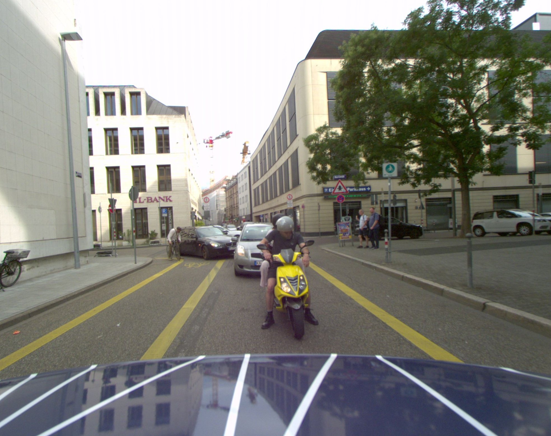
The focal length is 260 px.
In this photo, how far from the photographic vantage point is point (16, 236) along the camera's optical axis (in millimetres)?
6347

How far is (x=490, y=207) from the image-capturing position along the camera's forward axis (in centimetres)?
3003

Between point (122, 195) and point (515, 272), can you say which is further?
point (122, 195)

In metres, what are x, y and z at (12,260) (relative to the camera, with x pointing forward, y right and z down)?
(6.09, -7.08, 1.13)

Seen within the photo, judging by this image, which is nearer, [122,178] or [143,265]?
[143,265]

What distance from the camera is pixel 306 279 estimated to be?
347 centimetres

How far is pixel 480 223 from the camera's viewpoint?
17.9 meters

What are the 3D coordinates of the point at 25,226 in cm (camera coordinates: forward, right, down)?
(669, -734, 25)

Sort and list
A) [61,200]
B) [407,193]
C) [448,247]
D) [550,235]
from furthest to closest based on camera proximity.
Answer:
[407,193], [550,235], [448,247], [61,200]

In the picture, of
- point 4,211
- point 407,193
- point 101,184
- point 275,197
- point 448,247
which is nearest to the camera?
point 4,211

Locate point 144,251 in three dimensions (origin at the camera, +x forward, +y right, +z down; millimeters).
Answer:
(16939, -9279, 2341)

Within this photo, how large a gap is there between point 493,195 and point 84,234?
37041 mm

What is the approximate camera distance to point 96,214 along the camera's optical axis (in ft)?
73.4

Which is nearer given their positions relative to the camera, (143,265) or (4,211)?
(4,211)

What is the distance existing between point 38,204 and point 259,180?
49.5 meters

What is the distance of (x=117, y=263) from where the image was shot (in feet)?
35.5

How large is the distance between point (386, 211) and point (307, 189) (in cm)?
923

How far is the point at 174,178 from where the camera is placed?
78.4 ft

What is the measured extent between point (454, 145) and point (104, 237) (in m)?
27.7

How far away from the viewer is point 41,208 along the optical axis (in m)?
7.35

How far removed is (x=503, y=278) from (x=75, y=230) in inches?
503

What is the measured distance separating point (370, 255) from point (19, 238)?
1188 centimetres

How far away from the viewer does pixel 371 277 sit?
7.78m
